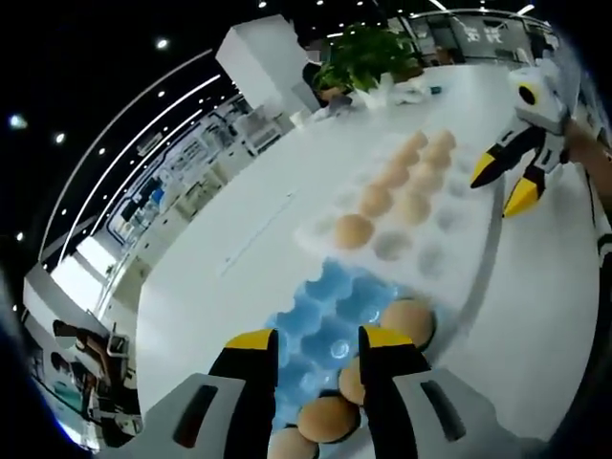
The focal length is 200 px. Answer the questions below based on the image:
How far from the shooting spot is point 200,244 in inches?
22.35

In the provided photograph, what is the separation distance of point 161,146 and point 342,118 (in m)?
6.395

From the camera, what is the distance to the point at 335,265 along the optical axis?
0.218 m

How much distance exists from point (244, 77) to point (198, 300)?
3.633 metres

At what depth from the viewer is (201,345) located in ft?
0.897

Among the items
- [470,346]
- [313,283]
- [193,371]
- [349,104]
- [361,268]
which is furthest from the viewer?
[349,104]

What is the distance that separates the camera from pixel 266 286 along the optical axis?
11.61 inches

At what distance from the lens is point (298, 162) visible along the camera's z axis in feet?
1.901

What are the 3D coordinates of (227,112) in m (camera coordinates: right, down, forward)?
(-2.462, -3.481, 4.659)

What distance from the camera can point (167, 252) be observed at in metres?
0.773

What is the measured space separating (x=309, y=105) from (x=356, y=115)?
0.930 m

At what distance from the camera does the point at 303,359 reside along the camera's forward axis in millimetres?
156

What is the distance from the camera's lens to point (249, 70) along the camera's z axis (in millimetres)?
2319

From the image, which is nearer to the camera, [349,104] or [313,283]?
[313,283]

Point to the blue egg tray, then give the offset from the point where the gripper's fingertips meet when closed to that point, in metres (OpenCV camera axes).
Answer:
(330, 316), offset (0.018, 0.024, 0.049)

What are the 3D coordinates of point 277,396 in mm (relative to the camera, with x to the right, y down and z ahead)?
(-33, 148, 140)

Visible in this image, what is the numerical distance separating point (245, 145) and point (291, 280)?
2.561 metres

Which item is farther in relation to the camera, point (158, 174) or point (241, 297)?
point (158, 174)
